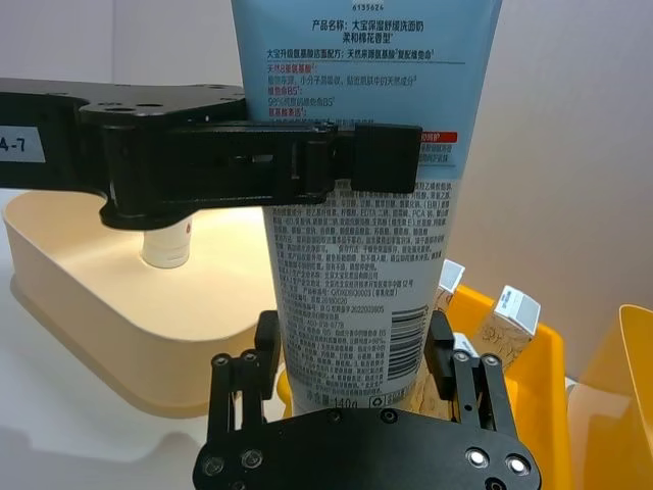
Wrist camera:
From where the picture was taken, the pale blue tube seen at <356, 266> is about 12.0 centimetres away.
In terms of distance to the camera, between pixel <167, 457> and pixel <436, 17> the larger belongs to pixel <167, 457>.
By my estimate, pixel <180, 382> is 26.6 centimetres from the camera.
Pixel <340, 23> lies at roughly 10.0 centimetres from the camera.
